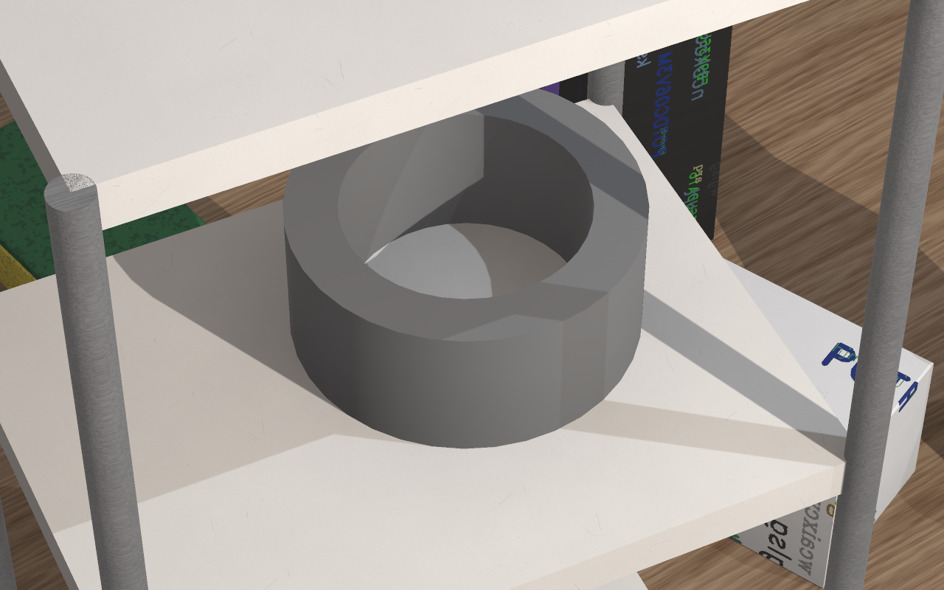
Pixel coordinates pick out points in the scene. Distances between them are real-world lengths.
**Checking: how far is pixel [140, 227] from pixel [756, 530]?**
About 27.9 centimetres apart.

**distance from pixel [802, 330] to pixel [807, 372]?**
Straight line: 2.1 centimetres.

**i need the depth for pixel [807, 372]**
Roughly 112.9 centimetres.

